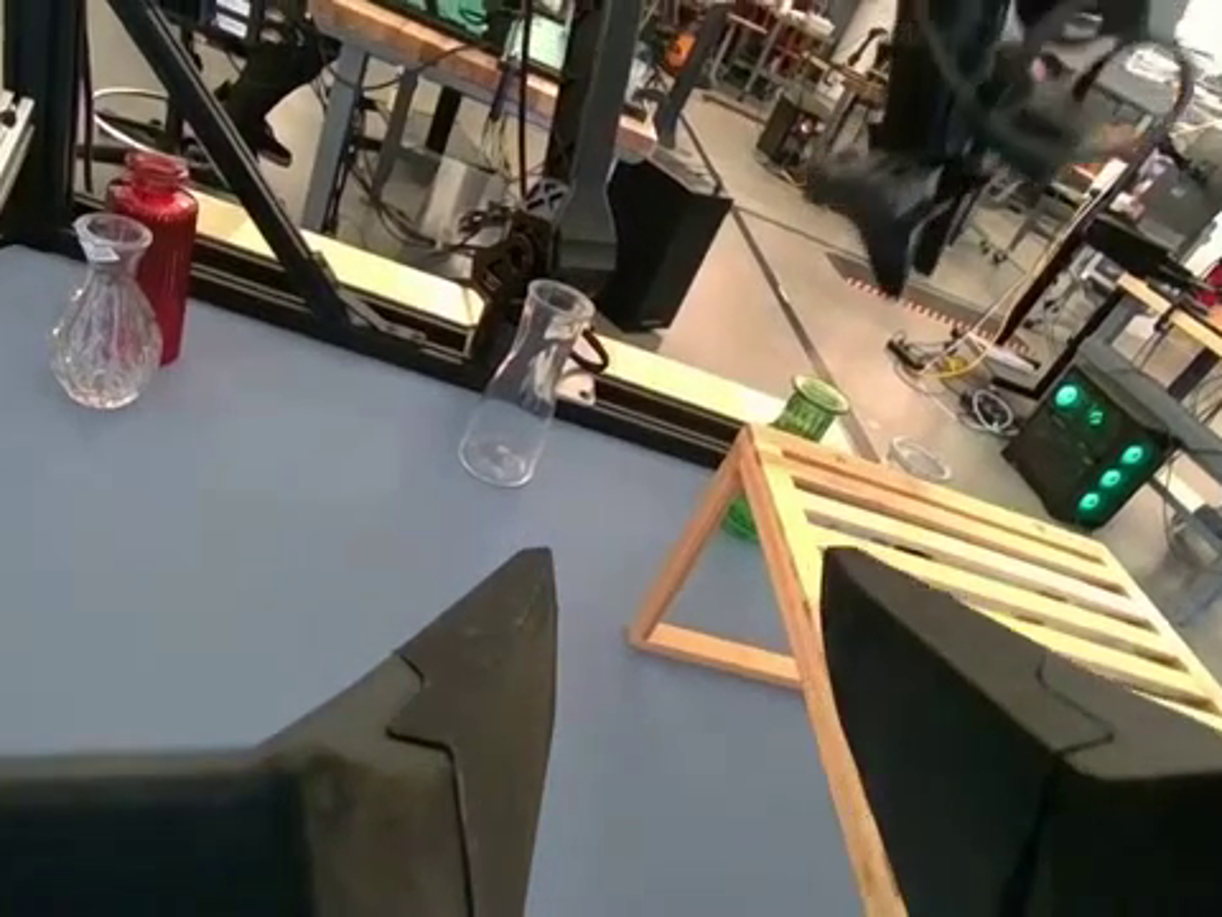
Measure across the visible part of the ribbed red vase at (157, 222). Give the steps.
Real size ≈ 10.9 cm
Endpoints: (137, 150), (185, 319)
Size in pixels = √((185 − 137)² + (319 − 150)²) = 176 px
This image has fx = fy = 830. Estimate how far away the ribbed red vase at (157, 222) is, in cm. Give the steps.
Distance from the camera = focal length × real size ÷ size in pixels = 830 × 10.9 ÷ 176 = 51.4 cm
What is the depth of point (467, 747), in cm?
6.3
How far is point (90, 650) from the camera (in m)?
0.381
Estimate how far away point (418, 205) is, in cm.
275.5
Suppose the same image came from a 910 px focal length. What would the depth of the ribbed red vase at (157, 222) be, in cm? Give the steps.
Distance from the camera = focal length × real size ÷ size in pixels = 910 × 10.9 ÷ 176 = 56.4 cm
